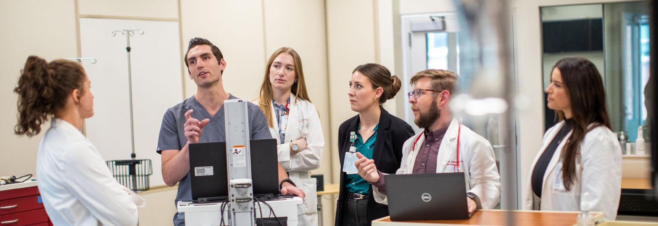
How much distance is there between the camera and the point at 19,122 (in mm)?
1722

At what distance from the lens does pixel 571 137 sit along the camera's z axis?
2.09 m

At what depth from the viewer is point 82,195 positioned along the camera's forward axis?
161 centimetres

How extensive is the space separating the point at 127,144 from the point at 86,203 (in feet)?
7.84

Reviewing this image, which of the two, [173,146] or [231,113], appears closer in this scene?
[231,113]

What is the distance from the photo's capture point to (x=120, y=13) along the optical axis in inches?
153

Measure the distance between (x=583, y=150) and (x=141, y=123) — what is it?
10.00 feet

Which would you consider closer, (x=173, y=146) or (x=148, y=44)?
(x=173, y=146)

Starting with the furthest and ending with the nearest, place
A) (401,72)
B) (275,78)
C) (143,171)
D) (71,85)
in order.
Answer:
1. (401,72)
2. (143,171)
3. (275,78)
4. (71,85)

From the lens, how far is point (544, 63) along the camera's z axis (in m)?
4.17

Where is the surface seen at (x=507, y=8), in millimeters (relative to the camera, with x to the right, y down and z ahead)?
(172, -100, 518)

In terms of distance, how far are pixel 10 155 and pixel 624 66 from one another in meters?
4.25

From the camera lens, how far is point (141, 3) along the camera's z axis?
399cm

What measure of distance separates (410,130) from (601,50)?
2.12m

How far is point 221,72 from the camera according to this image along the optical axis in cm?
255

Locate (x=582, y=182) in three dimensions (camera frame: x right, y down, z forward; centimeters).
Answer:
(94, 26, 200)

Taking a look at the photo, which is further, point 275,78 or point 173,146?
point 275,78

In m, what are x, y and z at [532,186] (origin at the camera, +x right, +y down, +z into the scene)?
(0.87, 0.31, 2.29)

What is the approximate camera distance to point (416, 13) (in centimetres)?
474

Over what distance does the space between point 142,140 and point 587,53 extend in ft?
11.1

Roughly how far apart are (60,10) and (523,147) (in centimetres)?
351

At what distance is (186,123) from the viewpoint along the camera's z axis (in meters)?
2.00

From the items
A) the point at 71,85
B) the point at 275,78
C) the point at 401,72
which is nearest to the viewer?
the point at 71,85
